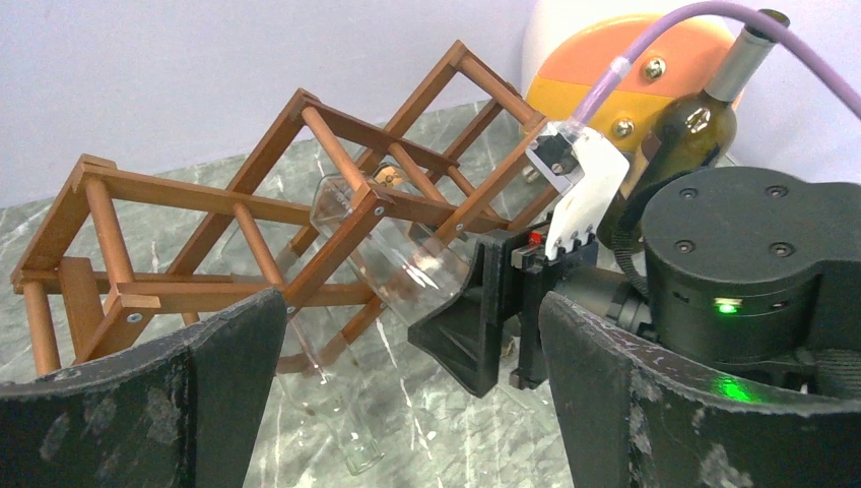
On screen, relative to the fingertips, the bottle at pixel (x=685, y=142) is higher.
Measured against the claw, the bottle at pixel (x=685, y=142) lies right.
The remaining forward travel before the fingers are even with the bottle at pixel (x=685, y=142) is 26.3 centimetres.
